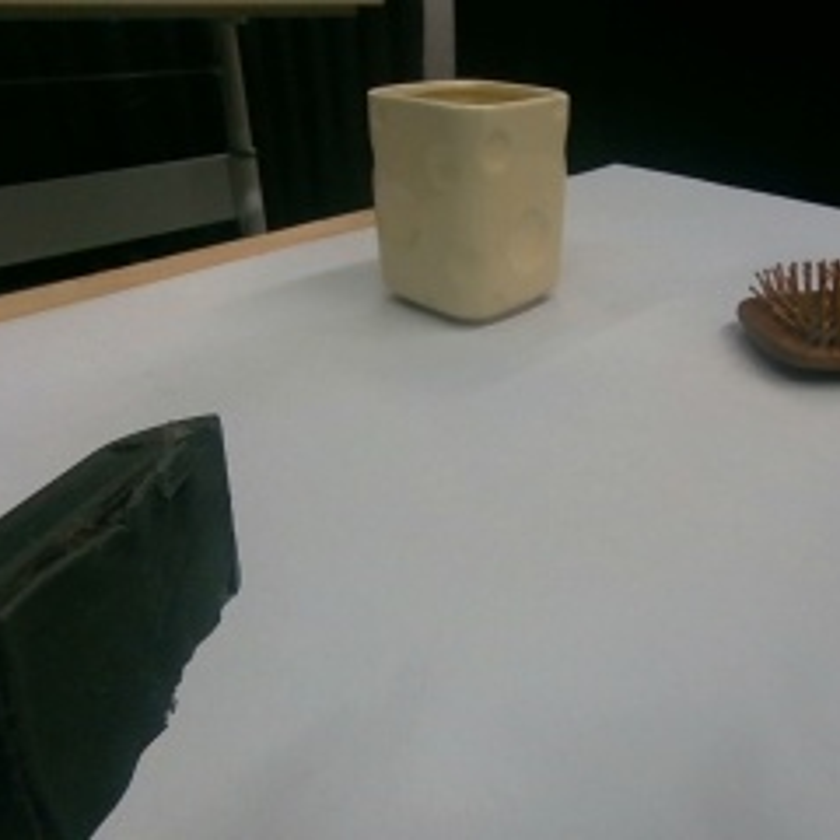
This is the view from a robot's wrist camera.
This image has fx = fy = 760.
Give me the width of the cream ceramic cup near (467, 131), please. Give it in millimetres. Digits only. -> 97
